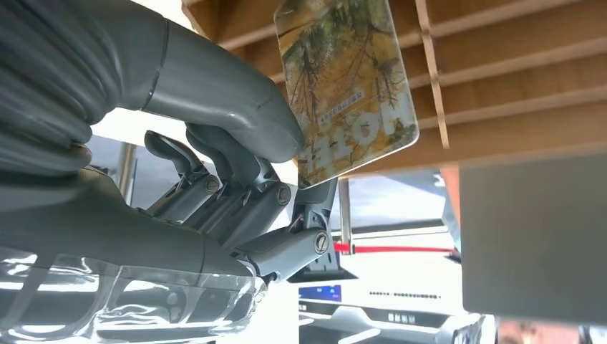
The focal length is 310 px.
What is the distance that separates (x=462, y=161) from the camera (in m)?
0.20

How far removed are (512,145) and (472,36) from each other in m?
0.07

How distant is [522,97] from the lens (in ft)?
0.53

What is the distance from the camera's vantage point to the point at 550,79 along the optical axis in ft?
0.51

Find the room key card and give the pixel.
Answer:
(346, 82)

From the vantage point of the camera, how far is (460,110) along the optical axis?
17.6 cm

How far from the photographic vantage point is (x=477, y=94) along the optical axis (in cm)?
17.2

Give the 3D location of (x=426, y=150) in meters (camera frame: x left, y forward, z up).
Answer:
(-0.086, 0.213, 0.018)

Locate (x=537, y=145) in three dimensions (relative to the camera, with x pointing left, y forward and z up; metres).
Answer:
(-0.134, 0.174, 0.018)

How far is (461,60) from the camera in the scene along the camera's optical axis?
0.15 metres

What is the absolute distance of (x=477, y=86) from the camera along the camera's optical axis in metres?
0.17

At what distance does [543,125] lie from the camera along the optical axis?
17.4cm
